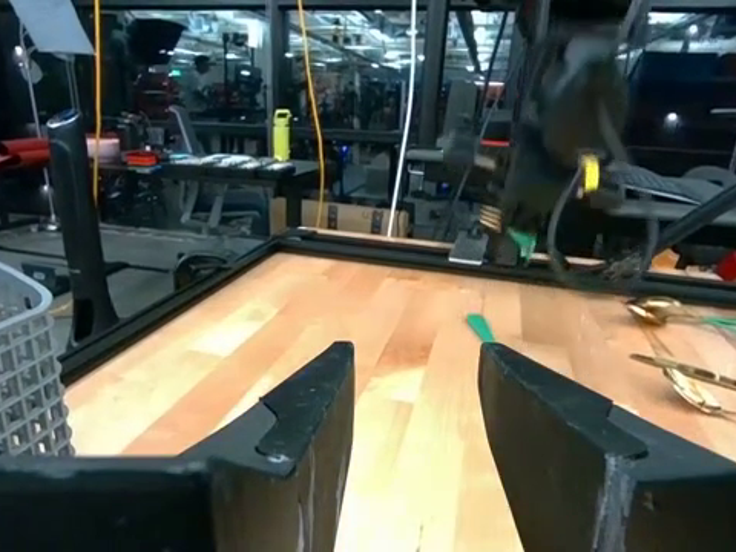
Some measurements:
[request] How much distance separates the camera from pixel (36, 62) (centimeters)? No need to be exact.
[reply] 341
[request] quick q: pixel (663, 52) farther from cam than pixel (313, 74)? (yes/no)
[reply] No.
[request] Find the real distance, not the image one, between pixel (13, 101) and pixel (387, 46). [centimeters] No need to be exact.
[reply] 268
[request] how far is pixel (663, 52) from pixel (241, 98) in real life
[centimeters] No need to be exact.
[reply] 265
